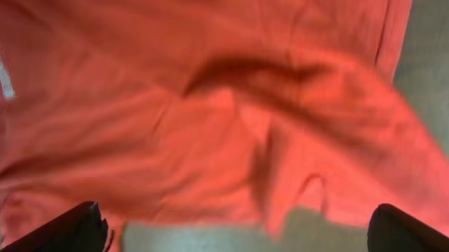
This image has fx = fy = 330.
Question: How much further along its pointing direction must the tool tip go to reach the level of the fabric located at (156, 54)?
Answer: 21.3cm

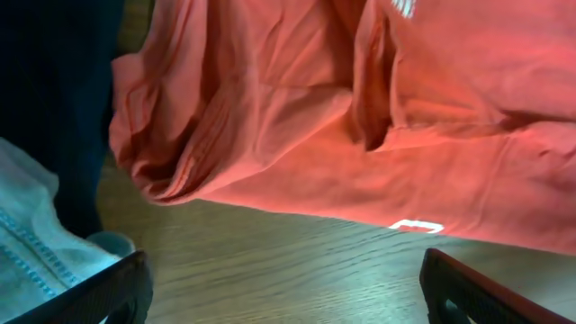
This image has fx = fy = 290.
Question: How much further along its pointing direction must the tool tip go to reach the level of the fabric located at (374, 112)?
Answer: 12.0cm

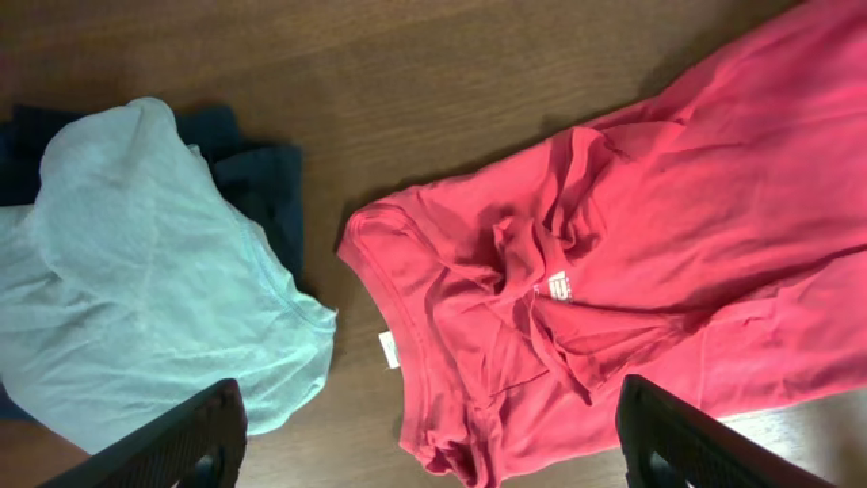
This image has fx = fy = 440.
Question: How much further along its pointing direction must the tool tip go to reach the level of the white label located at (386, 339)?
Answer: 24.4cm

